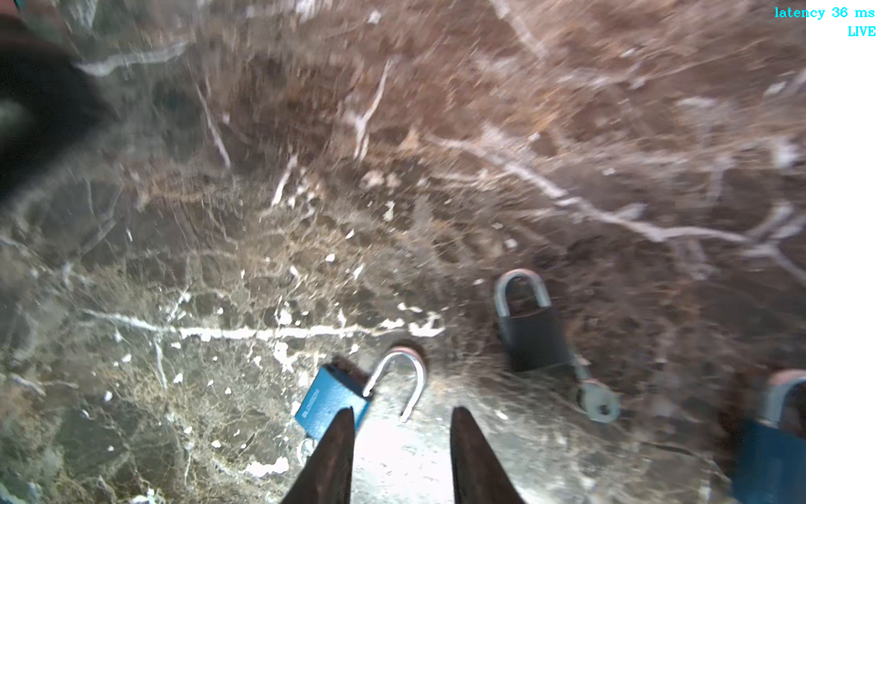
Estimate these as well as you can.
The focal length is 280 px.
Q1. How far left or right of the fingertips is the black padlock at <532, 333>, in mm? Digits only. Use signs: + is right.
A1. 72

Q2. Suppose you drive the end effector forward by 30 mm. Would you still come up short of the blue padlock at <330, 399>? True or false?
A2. true

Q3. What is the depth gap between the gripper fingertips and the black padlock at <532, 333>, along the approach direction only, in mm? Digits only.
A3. 55

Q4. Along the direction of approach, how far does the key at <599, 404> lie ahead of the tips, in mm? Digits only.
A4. 38

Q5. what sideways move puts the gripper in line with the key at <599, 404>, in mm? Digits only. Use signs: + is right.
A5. 107

